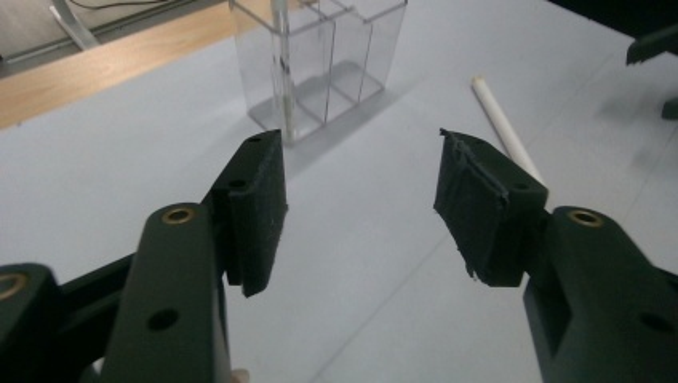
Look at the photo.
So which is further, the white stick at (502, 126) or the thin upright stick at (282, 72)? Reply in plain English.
The white stick, I'd say.

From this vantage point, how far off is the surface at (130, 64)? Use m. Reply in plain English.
I'd say 0.359 metres.

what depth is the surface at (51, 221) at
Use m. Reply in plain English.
Its depth is about 0.230 metres.

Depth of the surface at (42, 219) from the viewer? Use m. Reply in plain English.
About 0.230 metres from the camera.

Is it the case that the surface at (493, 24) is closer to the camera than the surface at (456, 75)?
no

